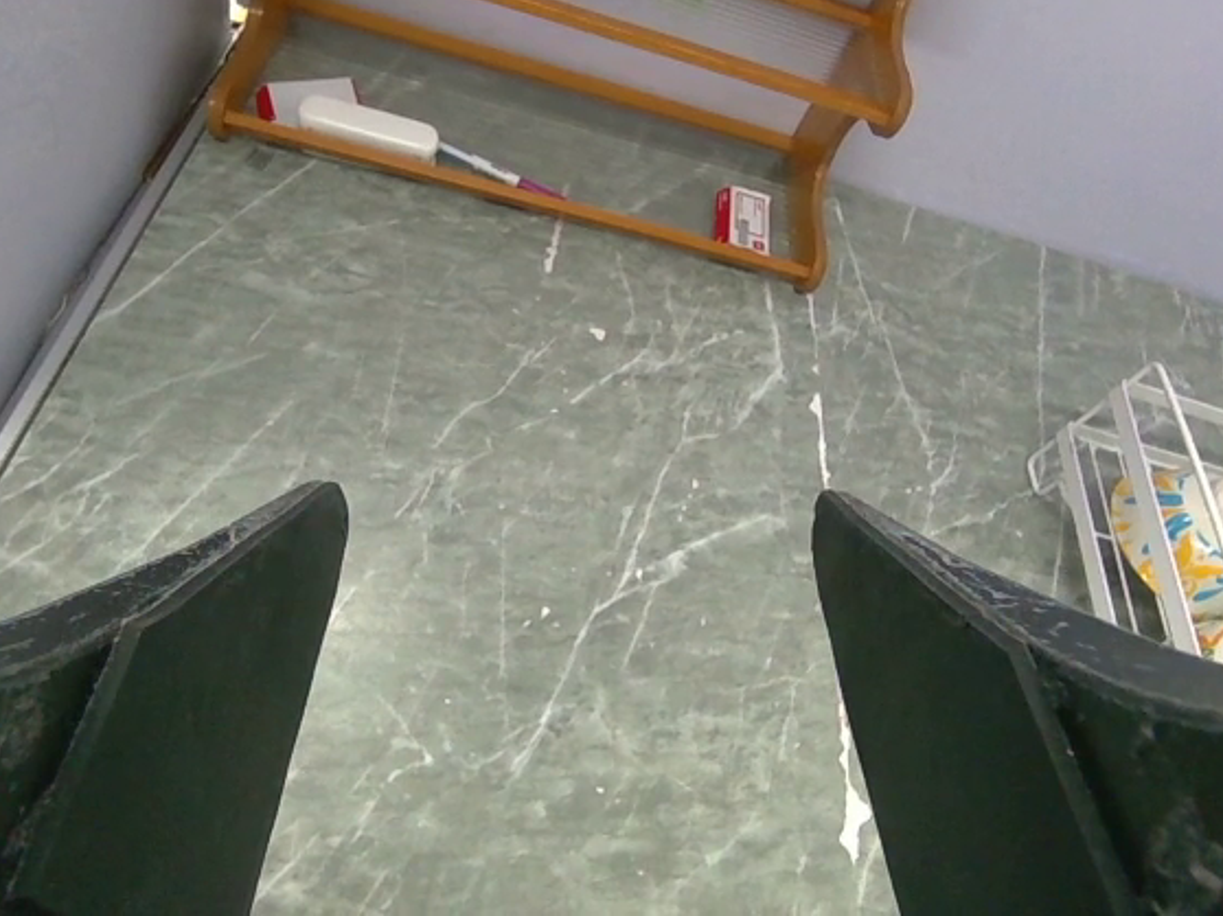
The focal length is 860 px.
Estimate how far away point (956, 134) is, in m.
0.791
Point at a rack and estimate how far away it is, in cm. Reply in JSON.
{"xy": [768, 33], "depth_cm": 71.1}
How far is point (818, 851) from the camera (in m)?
0.473
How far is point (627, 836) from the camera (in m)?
0.450
